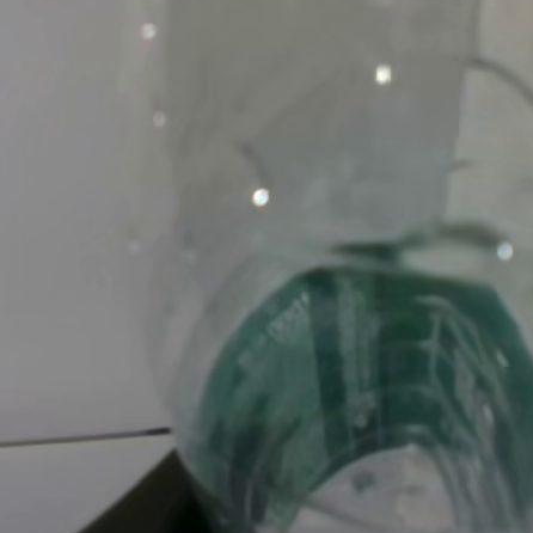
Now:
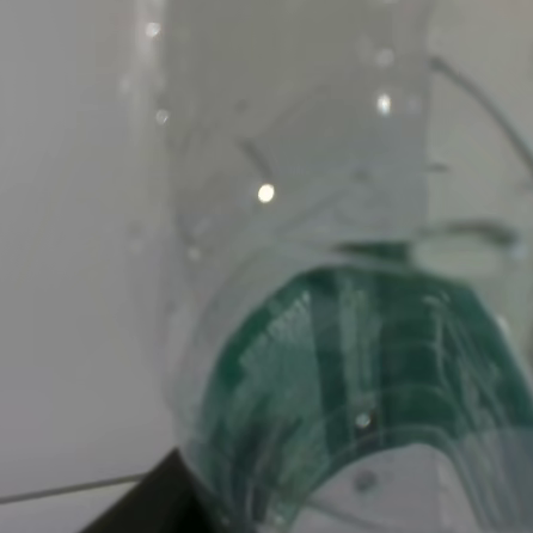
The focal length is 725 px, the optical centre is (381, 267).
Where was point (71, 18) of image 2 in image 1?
out of view
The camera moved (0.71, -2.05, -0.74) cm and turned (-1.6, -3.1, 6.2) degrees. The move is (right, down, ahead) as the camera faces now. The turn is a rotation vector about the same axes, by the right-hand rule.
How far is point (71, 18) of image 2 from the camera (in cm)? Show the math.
Match in image 1: out of view, so can't triangulate
Depth ≈ 21.2 cm
